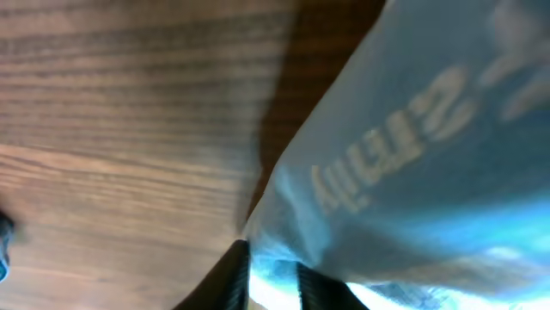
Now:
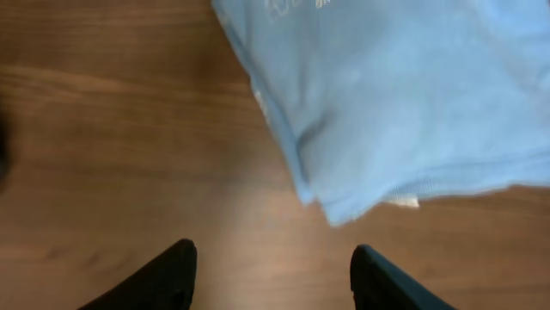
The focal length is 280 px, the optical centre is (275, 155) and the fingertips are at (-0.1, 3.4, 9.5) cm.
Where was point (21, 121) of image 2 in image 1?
[4, 191]
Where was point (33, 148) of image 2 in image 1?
[37, 214]
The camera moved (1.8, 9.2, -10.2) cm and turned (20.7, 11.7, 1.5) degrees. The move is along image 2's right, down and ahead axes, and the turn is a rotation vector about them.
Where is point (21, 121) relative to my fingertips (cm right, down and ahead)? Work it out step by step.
Match in image 1: (4, 191)
Lens distortion: small
Corrected for the turn = (4, 191) rotated by (-20.7, -11.7, -1.5) degrees = (-196, 348)
Shift in y = 348 - 121 = 227 px
Pixels from centre = 348 - 155 = 193 px
Depth = (focal length × move down - pixels from centre × move ahead) / shift = (280 × 9.2 - 193 × (-10.2)) / 227 = (2576 - (-1968.6)) / 227 = 4544.6 / 227 = 20.0 cm
Right of the camera ≈ -18.5 cm
Down from the camera ≈ -2.5 cm
From the fingertips = (right, down, depth) - fingertips = (-18.5, -2.5, 20.0) - (-0.1, 3.4, 9.5) = (-18.4, -5.9, 10.5) cm
Between the fingers? no
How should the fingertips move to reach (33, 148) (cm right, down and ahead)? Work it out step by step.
Match in image 1: (37, 214)
Lens distortion: small
Corrected for the turn = (37, 214) rotated by (-20.7, -11.7, -1.5) degrees = (-149, 382)
Shift in y = 382 - 148 = 234 px
Pixels from centre = 382 - 155 = 227 px
Depth = (focal length × move down - pixels from centre × move ahead) / shift = (280 × 9.2 - 227 × (-10.2)) / 234 = (2576 - (-2315.4)) / 234 = 4891.4 / 234 = 20.9 cm
Right of the camera ≈ -18.3 cm
Down from the camera ≈ -0.6 cm
From the fingertips = (right, down, depth) - fingertips = (-18.3, -0.6, 20.9) - (-0.1, 3.4, 9.5) = (-18.2, -4.0, 11.4) cm
Between the fingers? no
